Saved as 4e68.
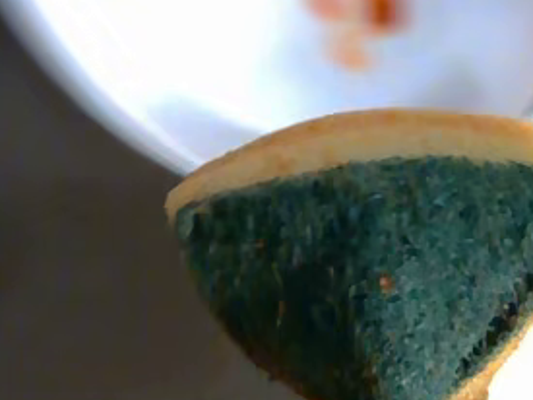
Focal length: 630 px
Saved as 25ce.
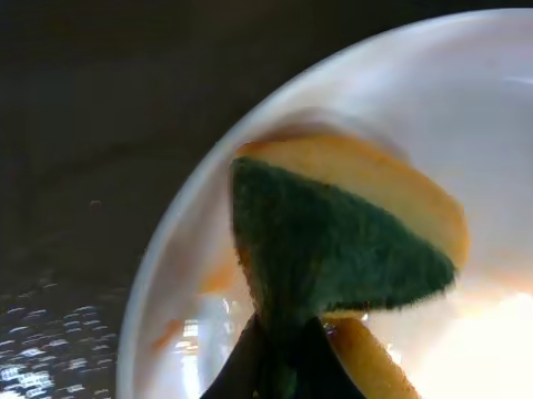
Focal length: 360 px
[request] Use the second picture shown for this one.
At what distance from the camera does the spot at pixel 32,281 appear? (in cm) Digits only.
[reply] 10.5
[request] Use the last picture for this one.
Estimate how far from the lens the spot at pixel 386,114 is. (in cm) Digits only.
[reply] 10.0
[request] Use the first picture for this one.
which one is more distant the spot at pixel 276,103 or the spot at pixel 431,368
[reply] spot at pixel 276,103
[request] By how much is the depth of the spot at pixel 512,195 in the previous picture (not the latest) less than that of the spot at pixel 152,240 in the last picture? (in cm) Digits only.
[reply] 2.9
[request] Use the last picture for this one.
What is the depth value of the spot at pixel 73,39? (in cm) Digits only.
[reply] 9.7
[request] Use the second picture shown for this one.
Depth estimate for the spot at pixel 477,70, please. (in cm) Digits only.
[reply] 9.9
